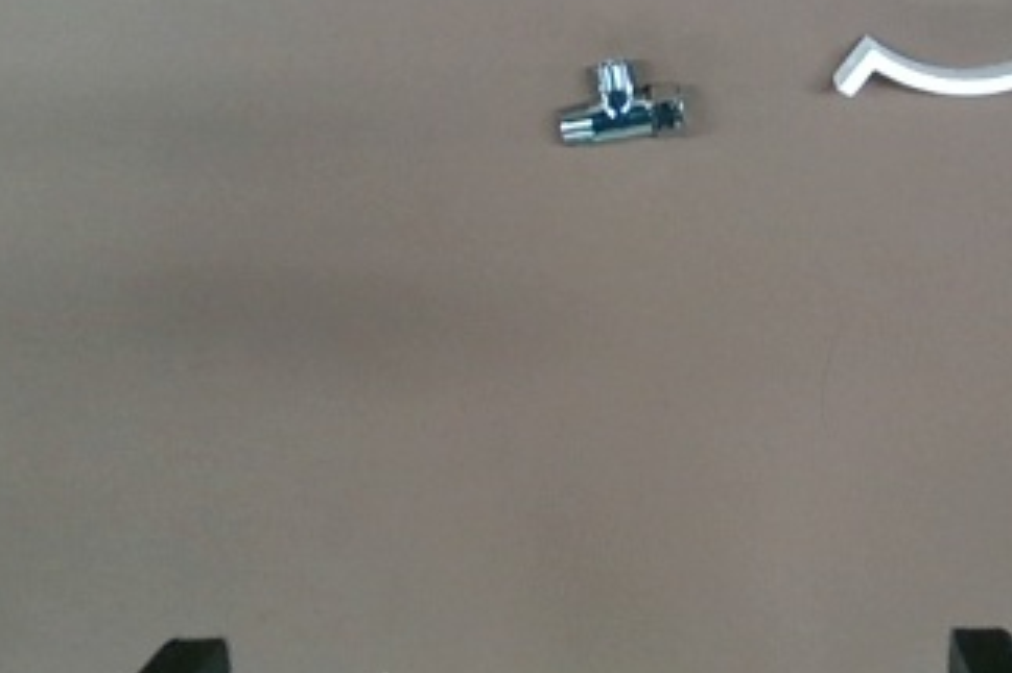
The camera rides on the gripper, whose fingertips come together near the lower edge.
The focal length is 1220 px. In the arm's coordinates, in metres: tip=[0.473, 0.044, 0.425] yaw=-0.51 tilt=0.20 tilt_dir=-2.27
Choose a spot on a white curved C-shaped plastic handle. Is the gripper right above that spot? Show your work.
White curved C-shaped plastic handle: at (869, 61)
Spot straight below the gripper: (685, 74)
Error right in the picture ≈ 0.086 m
Error up in the picture ≈ 0.008 m
Picture right, in the arm's axes = (cos(yaw), sin(yaw)) = (cos(-0.51), sin(-0.51)) = (0.873, -0.488)
Picture up, in the arm's axes = (-sin(yaw), cos(yaw)) = (0.488, 0.873)
Move = error right × picture right + error up × picture up = 0.086 × (0.873, -0.488) + 0.008 × (0.488, 0.873) = (0.079, -0.035) m
Goal = tip + move = (0.473, 0.044) + (0.079, -0.035) = (0.552, 0.009) m
Distance to move = √(0.079² + (-0.035)²) = 0.086 m
Lined up (within 0.02 m)? 0.086 ≥ 0.02, so no
